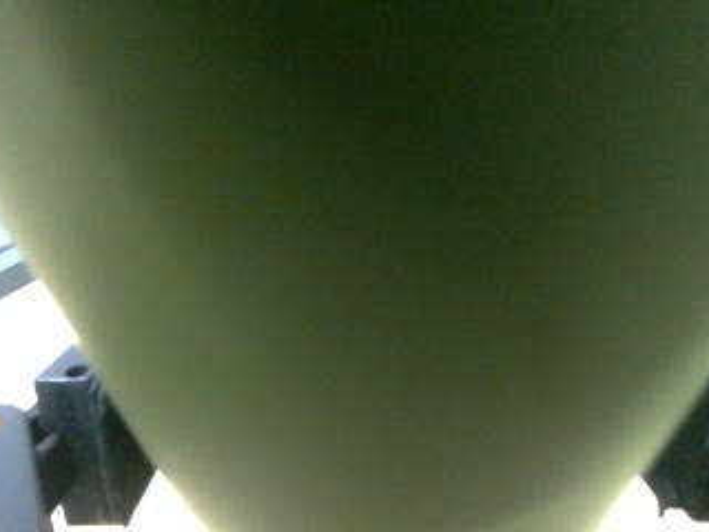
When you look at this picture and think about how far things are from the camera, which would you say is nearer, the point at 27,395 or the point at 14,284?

That's the point at 27,395.

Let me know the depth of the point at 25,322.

20.9 centimeters.

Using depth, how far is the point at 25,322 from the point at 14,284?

About 2.7 centimeters.

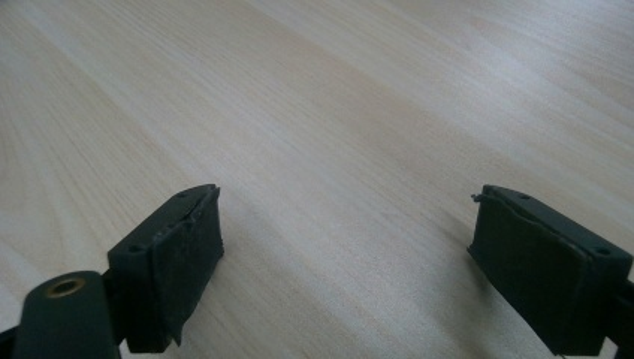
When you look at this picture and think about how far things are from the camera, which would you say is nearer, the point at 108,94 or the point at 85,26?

That's the point at 108,94.

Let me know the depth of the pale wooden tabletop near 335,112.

13.0 centimeters.

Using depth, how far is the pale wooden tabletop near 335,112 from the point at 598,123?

About 10.4 centimeters.

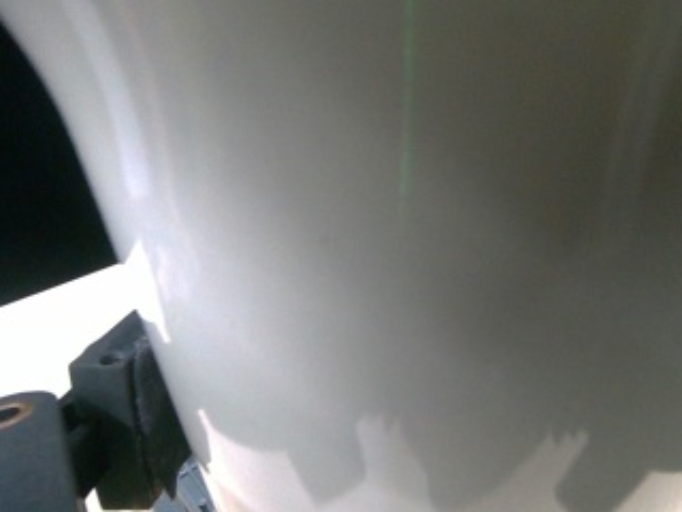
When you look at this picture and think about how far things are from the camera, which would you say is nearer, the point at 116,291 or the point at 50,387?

That's the point at 50,387.

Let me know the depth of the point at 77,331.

38.6 centimeters.

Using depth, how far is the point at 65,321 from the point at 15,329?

About 3.4 centimeters.

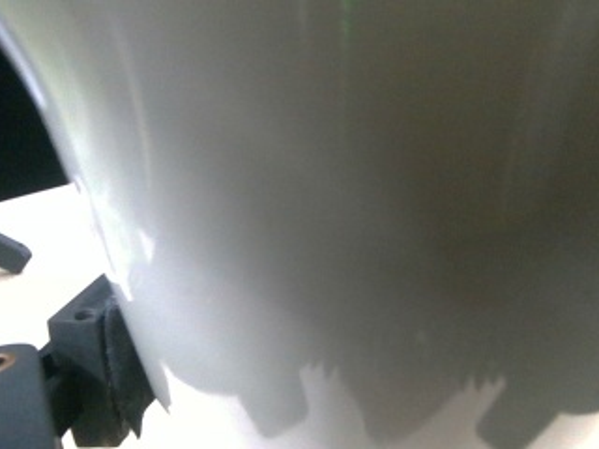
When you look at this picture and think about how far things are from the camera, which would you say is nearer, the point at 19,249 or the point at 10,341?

That's the point at 10,341.

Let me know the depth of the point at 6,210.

41.8 centimeters.

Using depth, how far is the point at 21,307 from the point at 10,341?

About 3.4 centimeters.

